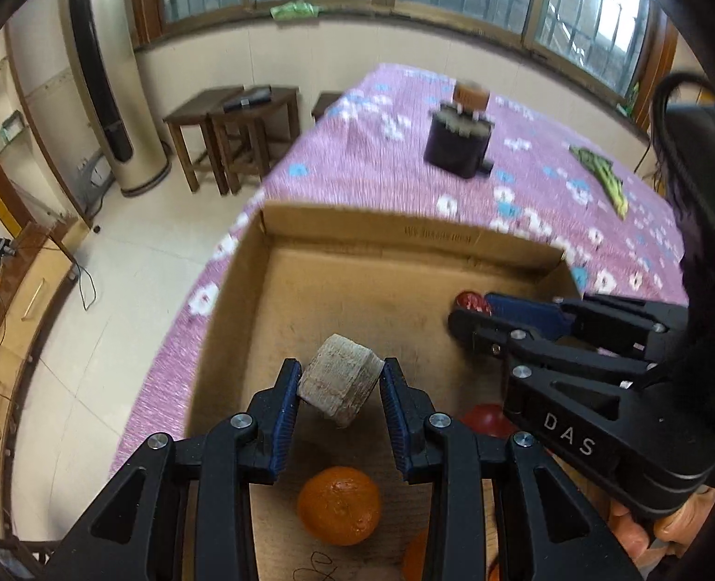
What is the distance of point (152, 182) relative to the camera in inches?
50.93

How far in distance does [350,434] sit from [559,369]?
9.4 cm

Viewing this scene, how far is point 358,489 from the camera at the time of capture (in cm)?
8.7

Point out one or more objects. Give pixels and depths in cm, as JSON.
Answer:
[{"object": "pale grey-beige chunk", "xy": [340, 387], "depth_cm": 9.9}, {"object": "orange", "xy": [338, 504], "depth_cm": 8.2}]

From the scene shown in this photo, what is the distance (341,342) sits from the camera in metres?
0.111

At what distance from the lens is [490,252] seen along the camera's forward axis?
0.546 feet

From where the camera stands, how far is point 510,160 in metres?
0.293

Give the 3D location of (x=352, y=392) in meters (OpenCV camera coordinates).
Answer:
(-0.002, 0.037, 0.099)

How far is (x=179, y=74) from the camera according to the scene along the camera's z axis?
0.996 meters

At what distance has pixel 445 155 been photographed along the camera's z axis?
23.6 cm

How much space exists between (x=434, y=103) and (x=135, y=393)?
3.912 feet

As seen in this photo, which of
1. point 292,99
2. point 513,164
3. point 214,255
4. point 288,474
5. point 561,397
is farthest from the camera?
point 292,99

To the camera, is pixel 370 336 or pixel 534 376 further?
pixel 370 336

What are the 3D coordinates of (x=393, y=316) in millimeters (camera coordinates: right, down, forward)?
(20, 14, 158)

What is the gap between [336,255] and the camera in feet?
0.565

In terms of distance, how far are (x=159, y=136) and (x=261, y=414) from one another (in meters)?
2.071

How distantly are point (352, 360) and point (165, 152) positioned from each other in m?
2.071

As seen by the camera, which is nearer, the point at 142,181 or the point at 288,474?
the point at 288,474
